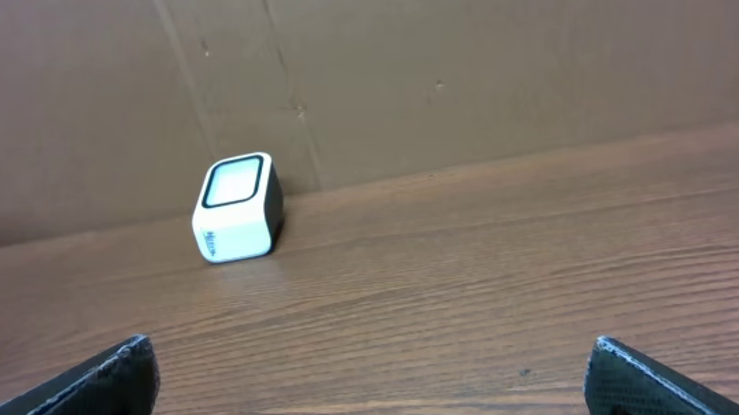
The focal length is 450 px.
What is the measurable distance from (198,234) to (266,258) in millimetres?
84

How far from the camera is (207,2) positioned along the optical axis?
56.0 centimetres

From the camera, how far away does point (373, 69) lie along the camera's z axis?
0.58 meters

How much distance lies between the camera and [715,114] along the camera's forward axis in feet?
1.86

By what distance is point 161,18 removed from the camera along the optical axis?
57.5cm

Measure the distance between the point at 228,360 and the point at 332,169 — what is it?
0.33 m

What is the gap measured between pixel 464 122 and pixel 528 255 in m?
0.25

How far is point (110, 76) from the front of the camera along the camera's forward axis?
61.6 centimetres

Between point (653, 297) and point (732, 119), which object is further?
point (732, 119)

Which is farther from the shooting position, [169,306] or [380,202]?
[380,202]

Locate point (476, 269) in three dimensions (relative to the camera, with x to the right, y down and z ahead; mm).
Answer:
(100, 57, 416)

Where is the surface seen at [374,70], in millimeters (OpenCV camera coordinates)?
(7, -180, 581)

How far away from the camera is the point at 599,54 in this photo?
54.6cm

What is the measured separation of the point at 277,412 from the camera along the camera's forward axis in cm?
32.3

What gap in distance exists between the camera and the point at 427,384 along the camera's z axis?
1.033 ft

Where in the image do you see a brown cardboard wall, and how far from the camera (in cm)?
(484, 48), 55.6 cm

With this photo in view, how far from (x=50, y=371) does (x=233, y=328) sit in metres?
0.18

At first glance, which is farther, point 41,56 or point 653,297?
point 41,56

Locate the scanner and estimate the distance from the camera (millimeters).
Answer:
[237,210], 514 millimeters
